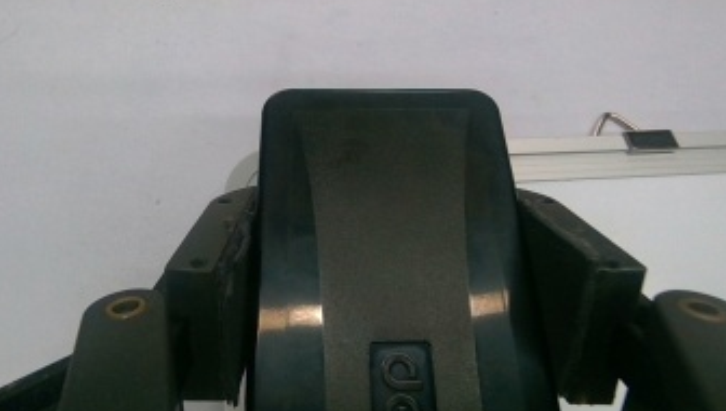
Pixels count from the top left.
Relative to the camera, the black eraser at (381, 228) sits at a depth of 3 inches.
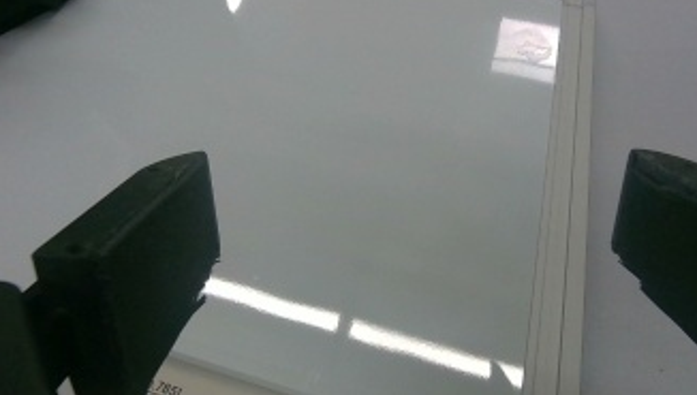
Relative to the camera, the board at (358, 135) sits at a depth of 8 inches.
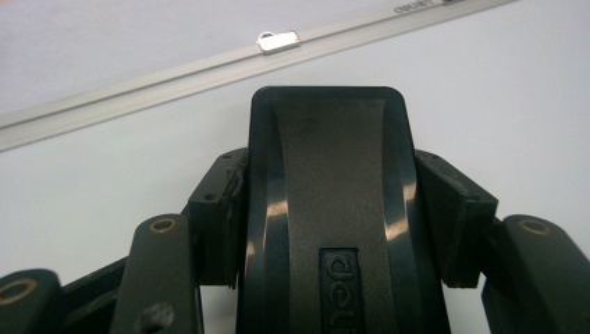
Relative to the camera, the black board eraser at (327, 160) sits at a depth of 3 inches.
